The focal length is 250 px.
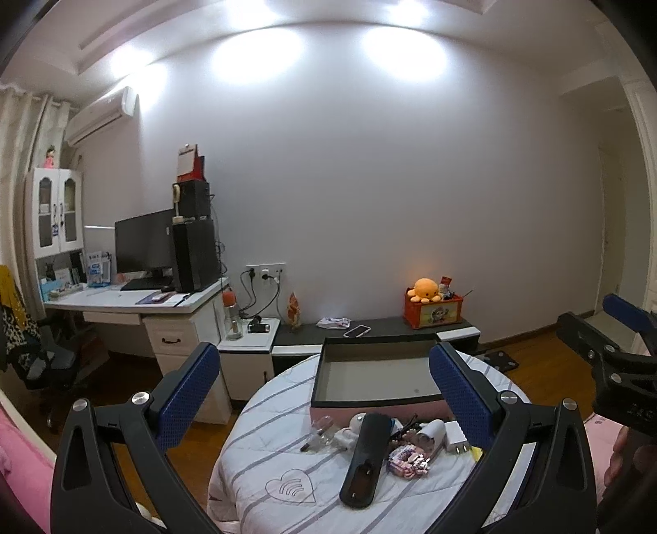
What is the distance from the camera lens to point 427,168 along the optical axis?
1396 mm

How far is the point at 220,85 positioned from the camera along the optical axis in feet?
4.109

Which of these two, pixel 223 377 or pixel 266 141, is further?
pixel 266 141

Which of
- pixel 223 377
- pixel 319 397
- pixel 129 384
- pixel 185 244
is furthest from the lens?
pixel 129 384

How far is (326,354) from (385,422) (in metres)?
0.282

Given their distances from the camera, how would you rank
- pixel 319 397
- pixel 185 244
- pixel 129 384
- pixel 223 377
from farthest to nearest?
pixel 129 384
pixel 223 377
pixel 185 244
pixel 319 397

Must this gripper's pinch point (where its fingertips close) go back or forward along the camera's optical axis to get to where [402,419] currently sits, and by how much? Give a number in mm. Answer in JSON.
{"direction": "forward", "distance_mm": 224}

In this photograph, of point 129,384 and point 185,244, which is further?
point 129,384

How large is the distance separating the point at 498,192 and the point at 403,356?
5.144 feet

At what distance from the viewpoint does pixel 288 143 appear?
4.440ft

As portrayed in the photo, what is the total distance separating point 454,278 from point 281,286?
1131 millimetres

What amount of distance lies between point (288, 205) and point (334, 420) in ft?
4.090

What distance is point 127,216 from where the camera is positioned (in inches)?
55.31

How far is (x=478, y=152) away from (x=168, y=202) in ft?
6.949

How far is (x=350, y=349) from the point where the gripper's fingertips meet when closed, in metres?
0.476

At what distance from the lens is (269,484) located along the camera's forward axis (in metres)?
0.246

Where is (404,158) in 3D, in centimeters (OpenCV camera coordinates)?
(50.1, -68.1, 138.2)

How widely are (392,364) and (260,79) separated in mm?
1709

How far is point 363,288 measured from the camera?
1.527 meters

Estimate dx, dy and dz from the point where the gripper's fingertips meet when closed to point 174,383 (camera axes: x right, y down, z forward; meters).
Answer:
(-0.054, 0.007, -0.055)

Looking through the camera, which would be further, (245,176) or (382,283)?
(382,283)

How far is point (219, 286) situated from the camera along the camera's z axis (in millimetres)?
1344

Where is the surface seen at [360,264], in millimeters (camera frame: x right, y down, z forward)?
(230, -35, 1499)

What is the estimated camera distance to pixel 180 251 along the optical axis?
1.120 metres

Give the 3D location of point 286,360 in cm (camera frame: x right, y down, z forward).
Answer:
(-17.9, 45.1, 121.0)

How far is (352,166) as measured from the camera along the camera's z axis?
1389 mm

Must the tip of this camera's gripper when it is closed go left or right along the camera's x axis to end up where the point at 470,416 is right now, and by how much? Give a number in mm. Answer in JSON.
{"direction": "right", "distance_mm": 52}
